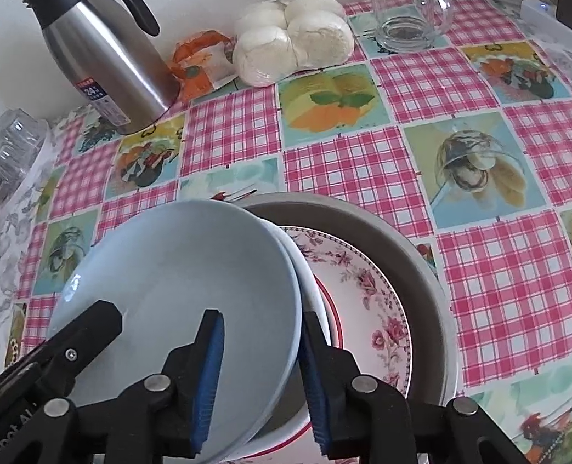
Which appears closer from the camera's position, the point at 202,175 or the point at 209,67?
the point at 202,175

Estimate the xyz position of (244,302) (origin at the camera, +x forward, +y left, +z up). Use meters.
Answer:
(0.135, 0.017, -0.029)

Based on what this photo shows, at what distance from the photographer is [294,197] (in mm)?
240

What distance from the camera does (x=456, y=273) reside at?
24.0 cm

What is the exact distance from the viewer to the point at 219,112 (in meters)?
0.40

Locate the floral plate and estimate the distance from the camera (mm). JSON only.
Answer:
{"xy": [377, 311], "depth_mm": 205}

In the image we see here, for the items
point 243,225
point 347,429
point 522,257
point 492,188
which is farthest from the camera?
point 492,188

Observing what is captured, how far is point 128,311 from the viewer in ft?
0.49

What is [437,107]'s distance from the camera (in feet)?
1.02

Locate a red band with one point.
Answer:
(337, 321)

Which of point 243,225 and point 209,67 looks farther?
point 209,67

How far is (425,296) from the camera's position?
186mm

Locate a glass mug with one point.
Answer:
(407, 4)

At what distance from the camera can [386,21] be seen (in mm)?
344

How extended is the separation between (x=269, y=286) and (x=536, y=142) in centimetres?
31.3

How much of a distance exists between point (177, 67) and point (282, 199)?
1.061ft

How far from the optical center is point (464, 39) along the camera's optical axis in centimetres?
35.2

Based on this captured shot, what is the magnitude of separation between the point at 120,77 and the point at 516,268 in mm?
489

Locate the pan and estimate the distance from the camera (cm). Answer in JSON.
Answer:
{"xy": [421, 273], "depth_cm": 19.2}

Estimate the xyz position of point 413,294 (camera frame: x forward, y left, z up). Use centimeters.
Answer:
(19.0, -7.7, -3.7)

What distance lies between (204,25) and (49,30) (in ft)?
0.94
